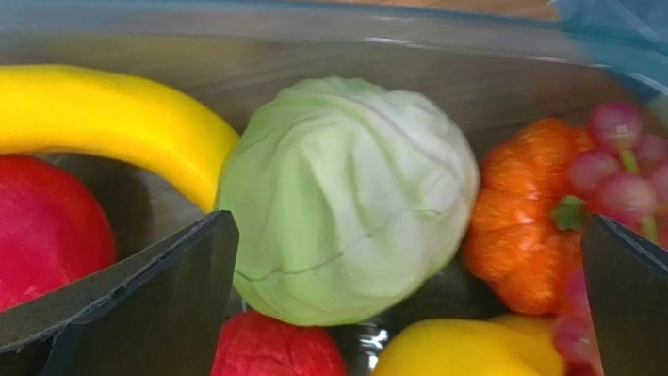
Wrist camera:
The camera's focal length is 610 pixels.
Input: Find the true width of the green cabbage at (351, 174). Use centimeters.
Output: 8.4
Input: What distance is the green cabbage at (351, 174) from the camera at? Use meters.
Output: 0.188
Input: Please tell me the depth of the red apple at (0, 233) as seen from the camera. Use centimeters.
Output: 21.5
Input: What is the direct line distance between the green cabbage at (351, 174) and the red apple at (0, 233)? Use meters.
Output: 0.132
